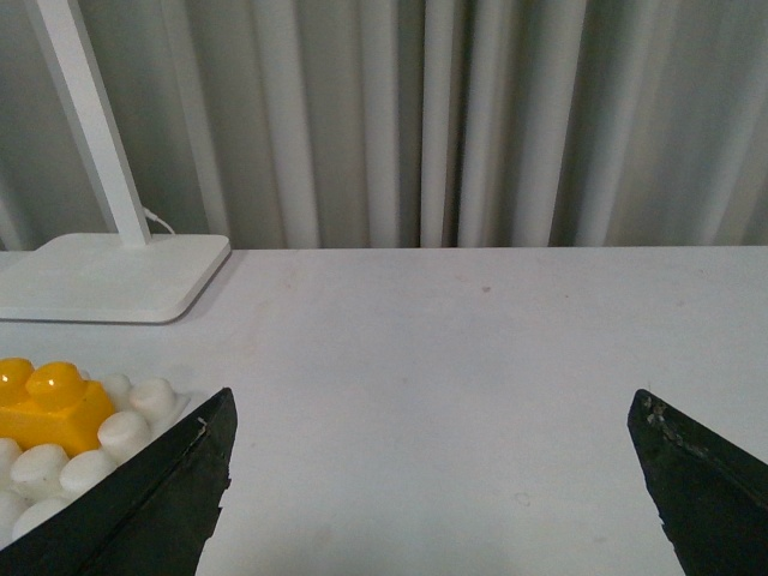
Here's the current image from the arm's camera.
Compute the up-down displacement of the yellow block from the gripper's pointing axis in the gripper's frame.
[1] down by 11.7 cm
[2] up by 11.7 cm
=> [1]
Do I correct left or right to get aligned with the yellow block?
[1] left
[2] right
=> [1]
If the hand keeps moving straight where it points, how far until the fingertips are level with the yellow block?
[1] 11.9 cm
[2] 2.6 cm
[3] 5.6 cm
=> [1]
